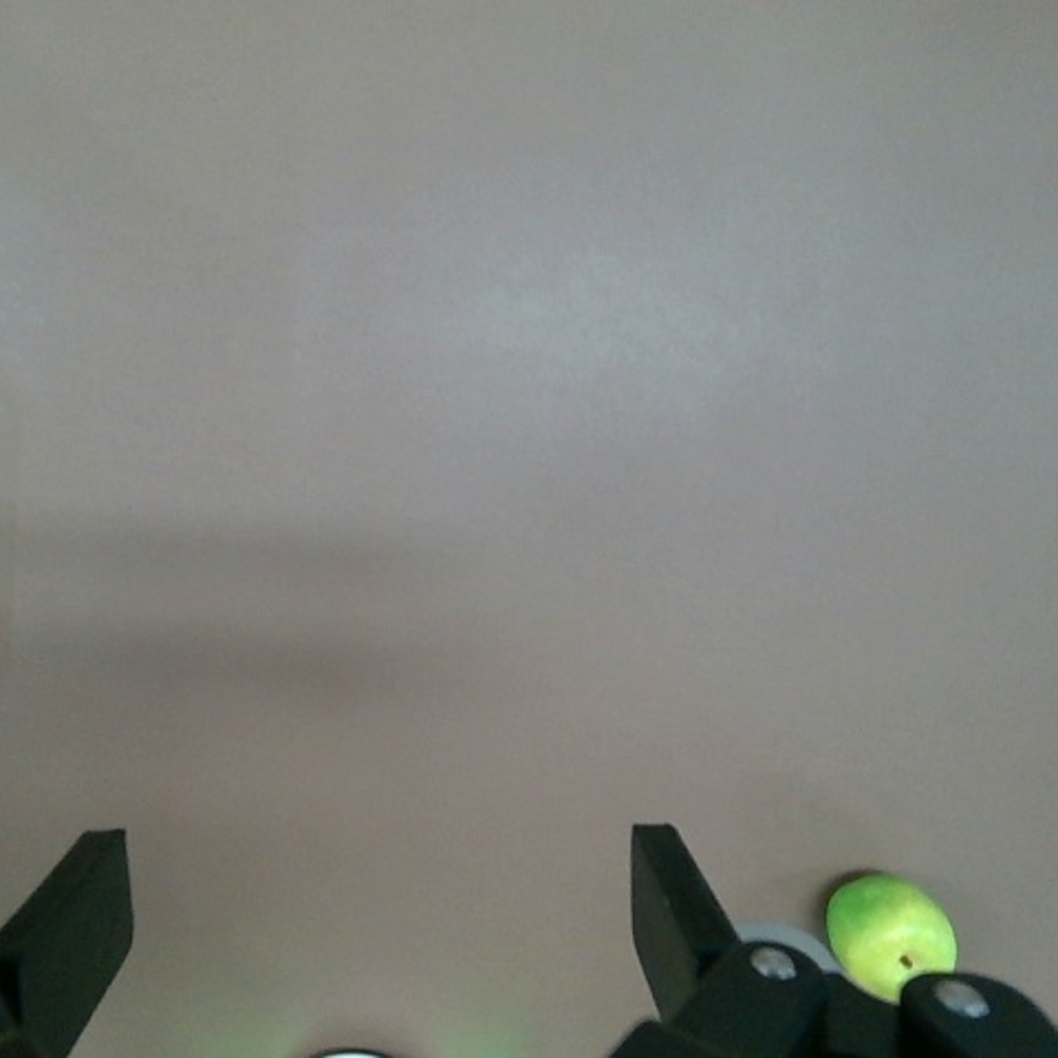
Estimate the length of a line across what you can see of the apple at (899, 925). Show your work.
Physical size ≈ 8.0 cm
Endpoints: (838, 959), (937, 906)
Size in pixels = √((937 - 838)² + (959 - 906)²) = 112 px
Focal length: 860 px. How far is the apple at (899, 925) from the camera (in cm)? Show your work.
Depth = focal length × physical size / size in pixels = 860 × 8.0 / 112 = 61.4 cm
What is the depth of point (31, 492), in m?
0.633
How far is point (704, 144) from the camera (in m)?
0.584
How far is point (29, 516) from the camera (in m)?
0.636
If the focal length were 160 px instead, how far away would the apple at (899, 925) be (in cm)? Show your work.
Depth = focal length × physical size / size in pixels = 160 × 8.0 / 112 = 11.4 cm
